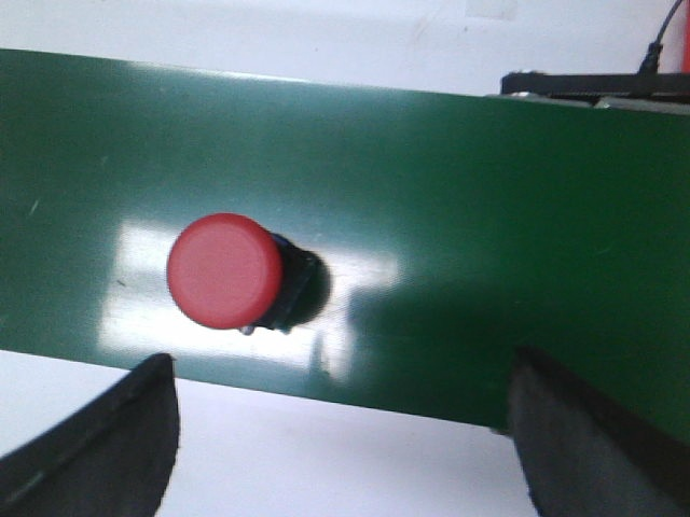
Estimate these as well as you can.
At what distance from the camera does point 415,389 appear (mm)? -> Roughly 233 millimetres.
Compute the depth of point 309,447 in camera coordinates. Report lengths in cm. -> Roughly 30.3 centimetres.
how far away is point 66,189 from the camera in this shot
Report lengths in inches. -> Roughly 10.1 inches.
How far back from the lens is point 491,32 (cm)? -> Roughly 32.0 centimetres.
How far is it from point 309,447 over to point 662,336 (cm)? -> Roughly 18.8 centimetres.
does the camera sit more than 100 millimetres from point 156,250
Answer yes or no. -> Yes.
